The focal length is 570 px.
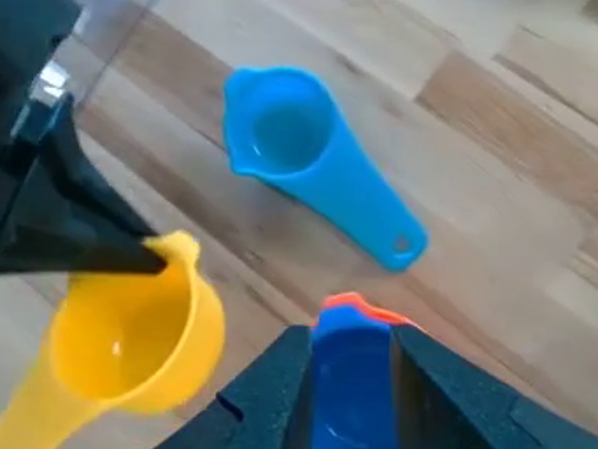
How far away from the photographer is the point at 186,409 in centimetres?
32.8

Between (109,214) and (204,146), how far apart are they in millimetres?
122

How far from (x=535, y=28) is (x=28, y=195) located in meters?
0.27

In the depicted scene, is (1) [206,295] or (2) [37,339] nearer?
(1) [206,295]

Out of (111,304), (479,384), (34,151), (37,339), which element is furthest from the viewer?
(37,339)

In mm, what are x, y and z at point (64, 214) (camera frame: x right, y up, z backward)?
(-90, 4, -218)

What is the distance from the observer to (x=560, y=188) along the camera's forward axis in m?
0.30

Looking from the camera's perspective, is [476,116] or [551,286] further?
[476,116]

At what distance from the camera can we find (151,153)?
0.36 meters

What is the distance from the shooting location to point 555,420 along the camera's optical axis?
0.07 metres

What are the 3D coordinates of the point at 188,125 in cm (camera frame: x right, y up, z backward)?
(-6.8, 6.1, -35.5)

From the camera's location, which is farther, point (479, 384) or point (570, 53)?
point (570, 53)

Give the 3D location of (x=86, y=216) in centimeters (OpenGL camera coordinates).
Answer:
(-8.5, 0.3, -22.8)

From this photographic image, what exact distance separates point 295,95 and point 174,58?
0.10 meters

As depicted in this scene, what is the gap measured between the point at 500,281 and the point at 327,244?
0.317ft

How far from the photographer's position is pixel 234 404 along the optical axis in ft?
0.23

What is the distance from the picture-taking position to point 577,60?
0.31 m

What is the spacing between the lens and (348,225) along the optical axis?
308 millimetres

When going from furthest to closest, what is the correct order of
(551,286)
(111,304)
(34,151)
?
(551,286), (111,304), (34,151)

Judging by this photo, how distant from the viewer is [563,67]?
313 millimetres

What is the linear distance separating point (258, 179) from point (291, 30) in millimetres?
103

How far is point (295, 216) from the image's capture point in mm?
332

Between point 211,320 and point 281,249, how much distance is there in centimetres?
9.9
